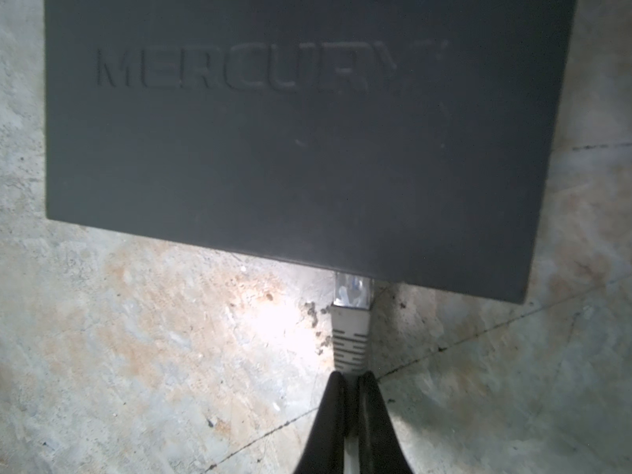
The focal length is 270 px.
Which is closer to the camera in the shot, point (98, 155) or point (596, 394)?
point (596, 394)

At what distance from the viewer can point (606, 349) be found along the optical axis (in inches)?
2.77

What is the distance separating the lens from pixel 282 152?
0.079 meters

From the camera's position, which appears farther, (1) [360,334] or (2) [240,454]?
(2) [240,454]

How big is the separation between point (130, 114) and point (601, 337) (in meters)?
0.163

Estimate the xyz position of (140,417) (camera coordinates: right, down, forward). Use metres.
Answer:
(-0.083, 0.081, 0.142)

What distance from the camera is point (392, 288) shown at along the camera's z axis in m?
0.092

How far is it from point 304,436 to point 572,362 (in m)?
0.099

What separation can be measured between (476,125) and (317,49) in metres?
0.046

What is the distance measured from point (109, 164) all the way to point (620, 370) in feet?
0.577

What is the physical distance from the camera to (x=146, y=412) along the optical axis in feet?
0.461

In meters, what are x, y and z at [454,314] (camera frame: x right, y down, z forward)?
(0.047, 0.025, 0.085)

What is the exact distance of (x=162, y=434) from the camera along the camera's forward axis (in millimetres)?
138

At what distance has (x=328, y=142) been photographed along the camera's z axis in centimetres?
7.3

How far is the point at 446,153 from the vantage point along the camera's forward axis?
0.211ft

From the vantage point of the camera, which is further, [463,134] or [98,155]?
[98,155]

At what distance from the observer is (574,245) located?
0.071 meters

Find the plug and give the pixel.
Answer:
[352, 291]
